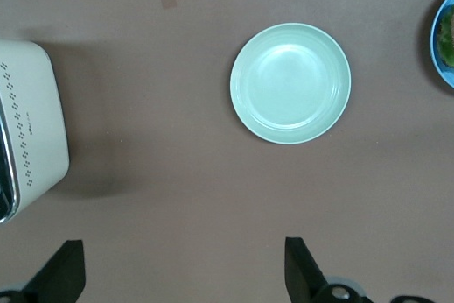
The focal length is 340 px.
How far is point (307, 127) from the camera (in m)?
0.579
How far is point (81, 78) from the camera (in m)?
0.582
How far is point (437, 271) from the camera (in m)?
0.634
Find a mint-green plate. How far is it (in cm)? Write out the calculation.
Pixel: (289, 74)
Edge pixels: (230, 84), (350, 84)
Size in pixels = 350 - 230 = 120 px
Physical size: about 20.0 cm
Depth = focal length * physical size / size in pixels = 340 * 20.0 / 120 = 56.7 cm
